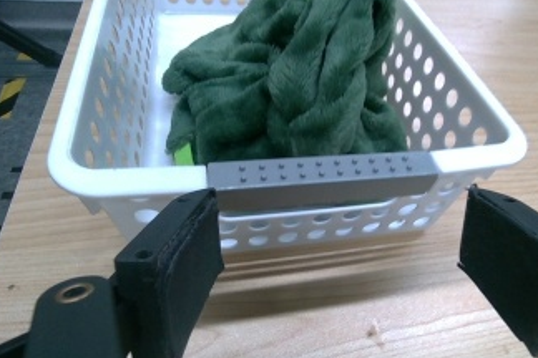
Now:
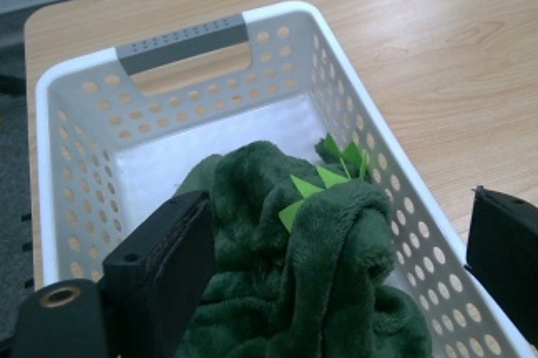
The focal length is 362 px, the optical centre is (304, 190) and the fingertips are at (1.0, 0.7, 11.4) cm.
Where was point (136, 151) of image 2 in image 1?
[178, 17]
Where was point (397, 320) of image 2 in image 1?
[381, 118]
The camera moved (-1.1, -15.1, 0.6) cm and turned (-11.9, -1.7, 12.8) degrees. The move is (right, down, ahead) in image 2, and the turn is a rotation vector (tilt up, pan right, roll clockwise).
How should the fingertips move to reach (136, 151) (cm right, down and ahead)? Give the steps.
Same point in image 1: (178, 17)
Lens distortion: small
Corrected for the turn = (178, 17) rotated by (11.9, 1.7, -12.8) degrees = (127, -46)
Disparity in y = -46 - 151 = -197 px
Pixels from centre = -46 - 190 = -236 px
Depth = (focal length × move down - pixels from centre × move ahead) / disparity = (362 × (-15.1) - (-236) × 0.6) / (-197) = (-5466.2 - (-141.6)) / (-197) = -5324.6 / (-197) = 27.0 cm
Right of the camera = (x - centre x) × depth / focal length = (136 - 304) × 27.0 / 362 = -12.5 cm
Down from the camera = (y - centre y) × depth / focal length = (151 - 190) × 27.0 / 362 = -2.9 cm
From the fingertips = (right, down, depth) - fingertips = (-12.5, -2.9, 27.0) - (1.0, 0.7, 11.4) = (-13.5, -3.6, 15.6) cm
Would the fingertips close on that exact spot? no
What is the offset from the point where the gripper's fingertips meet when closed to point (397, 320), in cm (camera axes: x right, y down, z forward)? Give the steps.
Same point in image 1: (381, 118)
Lens distortion: small
Corrected for the turn = (381, 118) rotated by (11.9, 1.7, -12.8) degrees = (370, 17)
Disparity in y = 17 - 320 = -303 px
Pixels from centre = 17 - 190 = -173 px
Depth = (focal length × move down - pixels from centre × move ahead) / disparity = (362 × (-15.1) - (-173) × 0.6) / (-303) = (-5466.2 - (-103.8)) / (-303) = -5362.4 / (-303) = 17.7 cm
Right of the camera = (x - centre x) × depth / focal length = (397 - 304) × 17.7 / 362 = 4.5 cm
Down from the camera = (y - centre y) × depth / focal length = (320 - 190) × 17.7 / 362 = 6.4 cm
From the fingertips = (right, down, depth) - fingertips = (4.5, 6.4, 17.7) - (1.0, 0.7, 11.4) = (3.5, 5.7, 6.3) cm
Would the fingertips close on that exact spot? no
